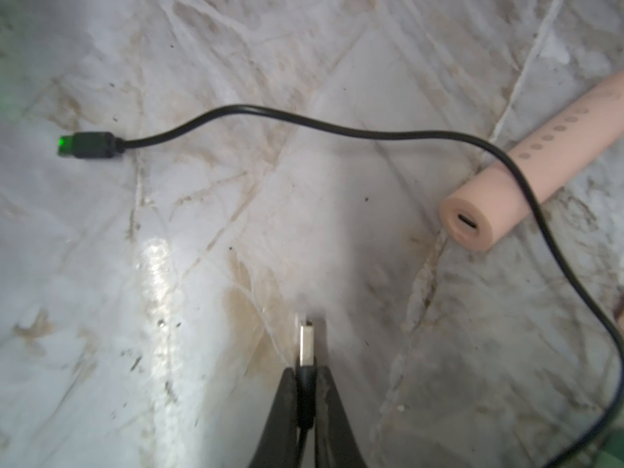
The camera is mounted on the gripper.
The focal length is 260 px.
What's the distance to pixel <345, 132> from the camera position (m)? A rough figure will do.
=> 0.12
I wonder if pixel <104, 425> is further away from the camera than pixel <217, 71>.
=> no
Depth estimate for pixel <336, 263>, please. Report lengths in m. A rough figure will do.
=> 0.11
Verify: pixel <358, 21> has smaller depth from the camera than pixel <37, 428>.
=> no
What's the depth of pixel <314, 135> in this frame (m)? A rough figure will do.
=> 0.12
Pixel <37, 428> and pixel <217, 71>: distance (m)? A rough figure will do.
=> 0.14
